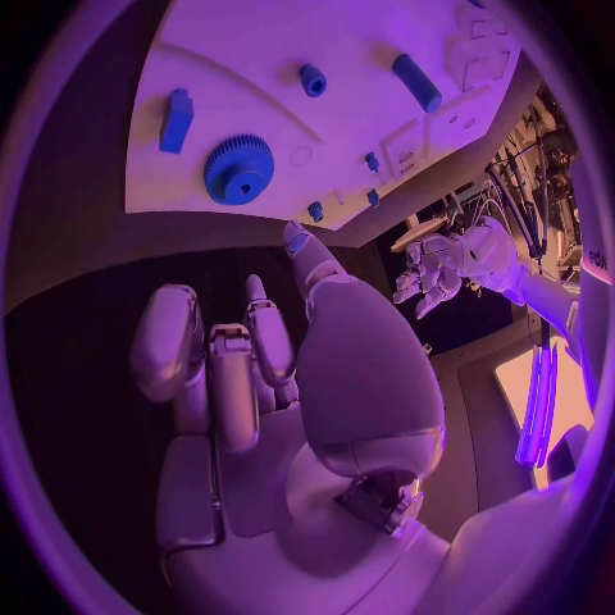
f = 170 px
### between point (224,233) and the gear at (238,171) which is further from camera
point (224,233)

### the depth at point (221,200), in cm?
13 cm

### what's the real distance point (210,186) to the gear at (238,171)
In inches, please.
1 in

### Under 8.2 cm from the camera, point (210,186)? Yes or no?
no

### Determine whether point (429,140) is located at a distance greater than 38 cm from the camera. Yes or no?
no

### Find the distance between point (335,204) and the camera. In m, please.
0.27 m

